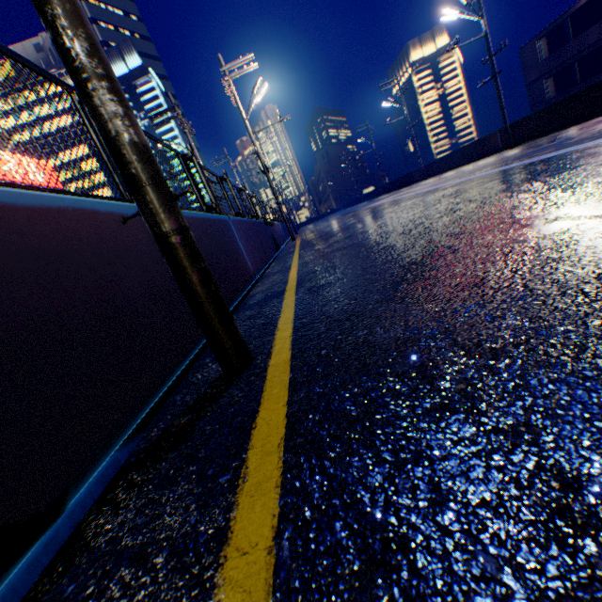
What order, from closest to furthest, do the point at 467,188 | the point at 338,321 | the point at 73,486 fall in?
the point at 73,486 < the point at 338,321 < the point at 467,188

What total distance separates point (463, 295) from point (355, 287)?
1086mm

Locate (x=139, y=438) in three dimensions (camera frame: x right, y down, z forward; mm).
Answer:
(-799, 683, 1491)

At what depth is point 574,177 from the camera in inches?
129

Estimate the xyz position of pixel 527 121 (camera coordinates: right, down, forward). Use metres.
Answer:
(11.90, -9.42, 15.83)

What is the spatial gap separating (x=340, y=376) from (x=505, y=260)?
132 cm

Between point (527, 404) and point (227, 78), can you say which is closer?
point (527, 404)

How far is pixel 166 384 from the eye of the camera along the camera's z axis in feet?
6.29

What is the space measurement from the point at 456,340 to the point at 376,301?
846 mm

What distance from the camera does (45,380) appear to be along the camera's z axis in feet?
4.22

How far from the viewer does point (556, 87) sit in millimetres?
25047

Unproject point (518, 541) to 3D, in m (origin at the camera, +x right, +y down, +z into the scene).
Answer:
(0.39, 0.43, 0.54)

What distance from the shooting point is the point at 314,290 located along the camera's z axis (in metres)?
3.12

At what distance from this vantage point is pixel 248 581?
0.66m

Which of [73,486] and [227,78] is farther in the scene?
[227,78]

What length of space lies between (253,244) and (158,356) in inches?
222

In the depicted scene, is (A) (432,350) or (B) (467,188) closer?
(A) (432,350)

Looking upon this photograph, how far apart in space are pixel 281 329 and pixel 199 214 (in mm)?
2704

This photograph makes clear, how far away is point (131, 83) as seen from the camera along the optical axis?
73875 mm

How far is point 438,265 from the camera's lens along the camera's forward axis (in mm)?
2236

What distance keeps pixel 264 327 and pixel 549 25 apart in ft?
116

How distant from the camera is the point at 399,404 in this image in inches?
39.2

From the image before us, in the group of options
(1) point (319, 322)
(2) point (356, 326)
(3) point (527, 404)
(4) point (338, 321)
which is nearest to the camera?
(3) point (527, 404)
